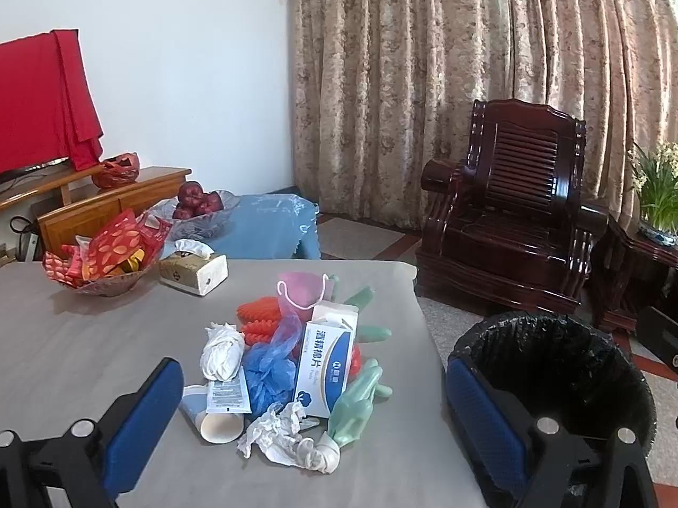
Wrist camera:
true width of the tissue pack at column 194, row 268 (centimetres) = 7.5
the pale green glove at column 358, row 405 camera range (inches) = 11.8
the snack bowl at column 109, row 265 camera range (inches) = 20.3
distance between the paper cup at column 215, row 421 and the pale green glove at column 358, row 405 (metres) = 0.147
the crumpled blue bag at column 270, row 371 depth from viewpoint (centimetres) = 33.8
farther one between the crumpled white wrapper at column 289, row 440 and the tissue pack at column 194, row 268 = tissue pack
